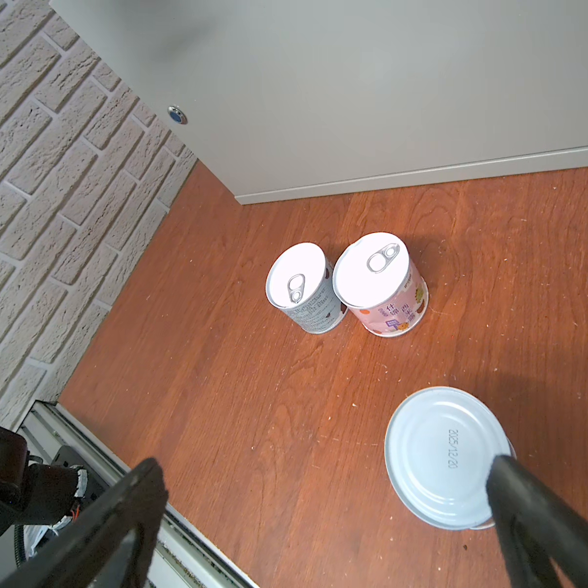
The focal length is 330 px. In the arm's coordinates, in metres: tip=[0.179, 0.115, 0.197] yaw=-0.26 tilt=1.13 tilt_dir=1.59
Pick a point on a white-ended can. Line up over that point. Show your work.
White-ended can: pixel (445, 453)
Spot straight below the gripper: (440, 498)
Gap right in the image ≈ 0.007 m
Gap up in the image ≈ 0.021 m
Image right, in the arm's axes = (cos(yaw), sin(yaw)) = (cos(-0.26), sin(-0.26)) = (0.966, -0.257)
Image up, in the arm's axes = (-sin(yaw), cos(yaw)) = (0.257, 0.966)
Move = gap right × image right + gap up × image up = 0.007 × (0.966, -0.257) + 0.021 × (0.257, 0.966) = (0.012, 0.018) m
Target = tip + move = (0.179, 0.115) + (0.012, 0.018) = (0.191, 0.133) m
Length of the move = √(0.012² + 0.018²) = 0.022 m
Already lined up (within 0.02 m)? 0.022 ≥ 0.02, so no
